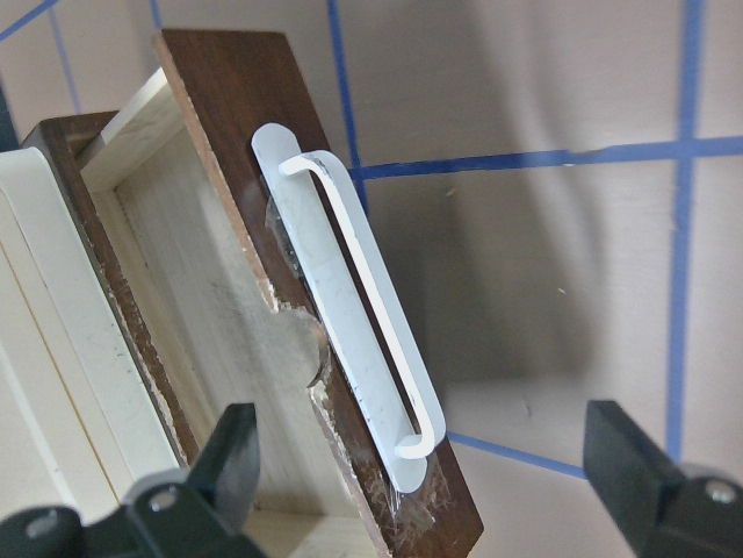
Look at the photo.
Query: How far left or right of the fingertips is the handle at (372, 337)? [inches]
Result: 0.7 in left
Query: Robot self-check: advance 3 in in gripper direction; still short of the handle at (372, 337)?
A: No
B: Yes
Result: B
